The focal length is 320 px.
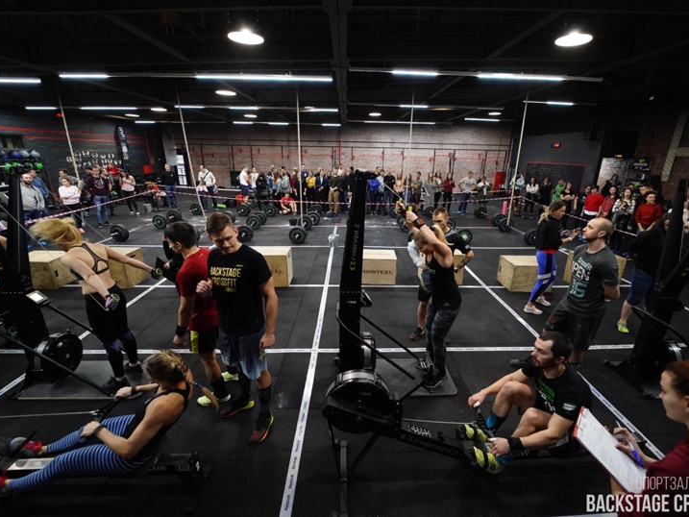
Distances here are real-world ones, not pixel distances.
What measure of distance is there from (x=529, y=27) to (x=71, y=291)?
9.32m

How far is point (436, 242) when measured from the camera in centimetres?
298

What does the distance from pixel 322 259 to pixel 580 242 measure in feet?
27.0

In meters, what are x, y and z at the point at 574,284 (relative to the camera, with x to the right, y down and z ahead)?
(2.66, 0.31, 3.51)

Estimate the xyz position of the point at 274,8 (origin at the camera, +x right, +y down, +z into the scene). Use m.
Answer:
(-0.95, -3.44, 4.43)

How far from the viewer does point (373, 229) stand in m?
11.5

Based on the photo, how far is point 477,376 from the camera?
3904 mm

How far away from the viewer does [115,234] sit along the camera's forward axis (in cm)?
941

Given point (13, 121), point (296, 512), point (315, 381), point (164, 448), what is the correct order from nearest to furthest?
point (296, 512) < point (164, 448) < point (315, 381) < point (13, 121)

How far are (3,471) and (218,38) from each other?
318 inches

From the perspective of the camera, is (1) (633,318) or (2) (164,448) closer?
(2) (164,448)

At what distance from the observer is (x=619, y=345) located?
4.54 metres

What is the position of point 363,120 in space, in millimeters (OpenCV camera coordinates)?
(1160, -7822, 17966)

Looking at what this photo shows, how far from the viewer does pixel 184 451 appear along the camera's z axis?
119 inches

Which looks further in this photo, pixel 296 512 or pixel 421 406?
pixel 421 406

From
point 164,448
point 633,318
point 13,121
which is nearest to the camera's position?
point 164,448

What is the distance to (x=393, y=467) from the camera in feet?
9.22

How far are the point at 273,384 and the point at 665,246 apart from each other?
483 cm

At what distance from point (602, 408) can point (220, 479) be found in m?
3.95

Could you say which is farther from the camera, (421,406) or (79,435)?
(421,406)

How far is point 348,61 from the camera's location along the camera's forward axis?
21.3 feet

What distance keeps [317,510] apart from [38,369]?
3.66 metres

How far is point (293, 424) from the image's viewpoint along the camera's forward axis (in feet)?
10.8
